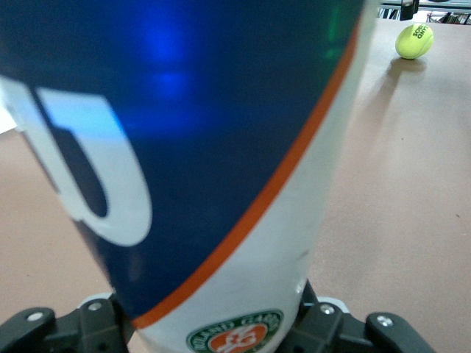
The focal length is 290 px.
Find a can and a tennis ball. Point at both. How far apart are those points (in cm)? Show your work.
Can: pixel (221, 147), depth ≈ 4.7 cm
Tennis ball: pixel (413, 40), depth ≈ 59.9 cm
Offset across the image ≈ 47.4 cm
Depth offset = 59.9 - 4.7 = 55.2 cm
Straight-line distance = √(offset across the image² + depth offset²) = √(47.4² + 55.2²) = 72.8 cm
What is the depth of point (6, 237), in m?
0.27
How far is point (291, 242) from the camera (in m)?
0.06
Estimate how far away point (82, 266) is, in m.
0.24
